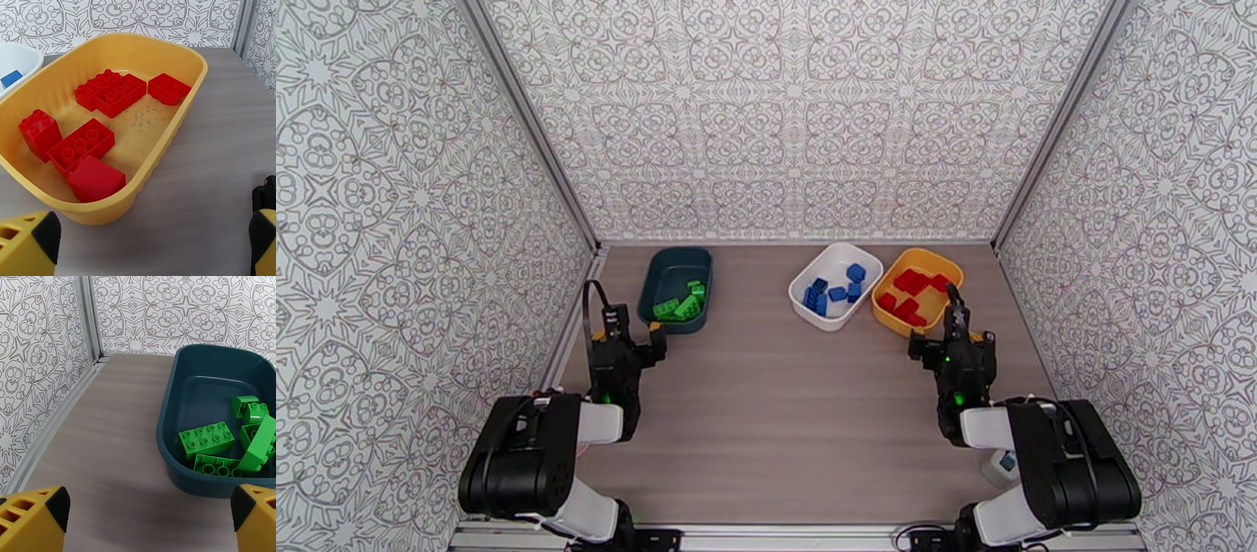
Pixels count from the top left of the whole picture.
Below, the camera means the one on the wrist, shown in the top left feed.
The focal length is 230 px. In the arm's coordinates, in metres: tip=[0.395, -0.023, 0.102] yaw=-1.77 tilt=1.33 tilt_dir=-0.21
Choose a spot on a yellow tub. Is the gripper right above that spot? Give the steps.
Yellow tub: at (123, 54)
Where the gripper would land: (157, 264)
Offset right in the picture ≈ -0.050 m
Offset up in the picture ≈ 0.265 m
Picture right, in the arm's axes = (cos(yaw), sin(yaw)) = (cos(-1.77), sin(-1.77)) = (-0.198, -0.980)
Picture up, in the arm's axes = (-sin(yaw), cos(yaw)) = (0.980, -0.198)
Move = offset right * picture right + offset up * picture up = -0.050 * (-0.198, -0.980) + 0.265 * (0.980, -0.198) = (0.270, -0.003) m
Goal = tip + move = (0.395, -0.023) + (0.270, -0.003) = (0.665, -0.026) m
Length of the move = sqrt(0.270^2 + (-0.003)^2) = 0.270 m
Lined up (within 0.02 m)? 0.270 >= 0.02, so no
